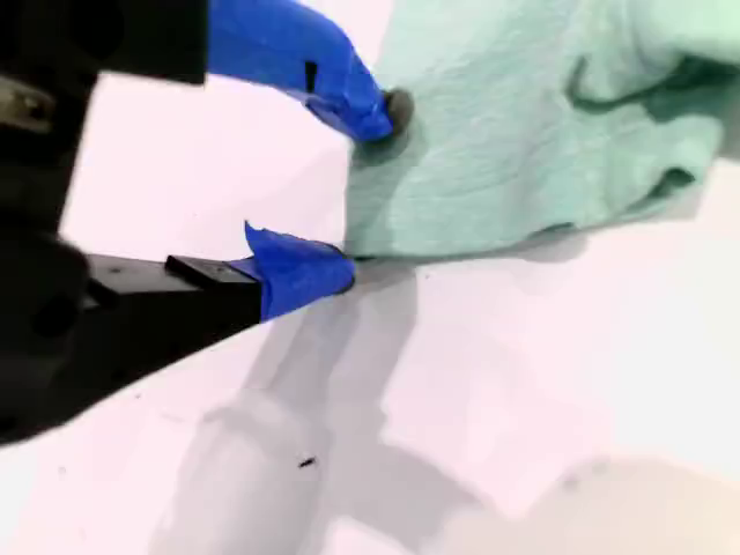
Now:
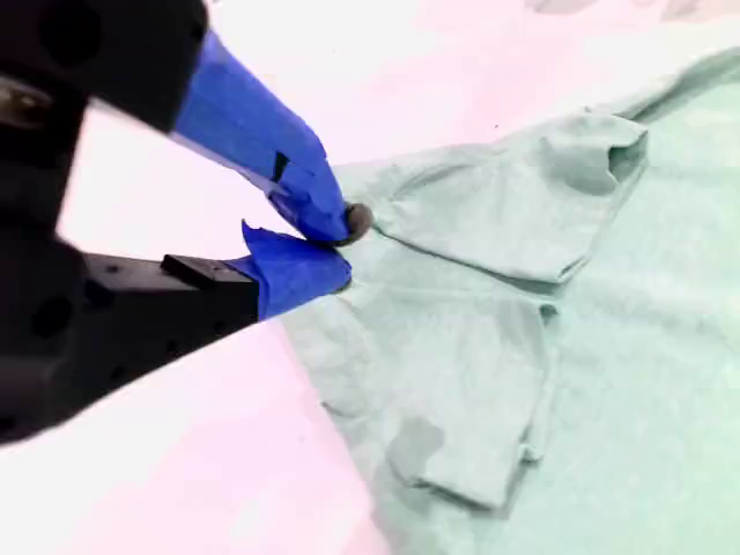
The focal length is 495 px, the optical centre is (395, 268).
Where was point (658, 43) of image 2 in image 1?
out of view
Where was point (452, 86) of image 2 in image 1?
out of view
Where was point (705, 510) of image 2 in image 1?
out of view
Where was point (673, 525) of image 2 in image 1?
out of view
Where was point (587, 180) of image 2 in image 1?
out of view
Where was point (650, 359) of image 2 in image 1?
out of view
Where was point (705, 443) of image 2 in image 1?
out of view
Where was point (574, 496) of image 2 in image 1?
out of view
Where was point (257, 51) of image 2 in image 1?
out of view
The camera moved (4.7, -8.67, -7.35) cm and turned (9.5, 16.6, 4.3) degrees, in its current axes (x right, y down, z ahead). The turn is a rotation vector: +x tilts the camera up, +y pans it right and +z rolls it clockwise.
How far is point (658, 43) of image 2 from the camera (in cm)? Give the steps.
Same point in image 1: out of view, so can't triangulate
Estimated depth ~ 21.5 cm
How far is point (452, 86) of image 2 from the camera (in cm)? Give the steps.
Same point in image 1: out of view, so can't triangulate
Estimated depth ~ 28.0 cm
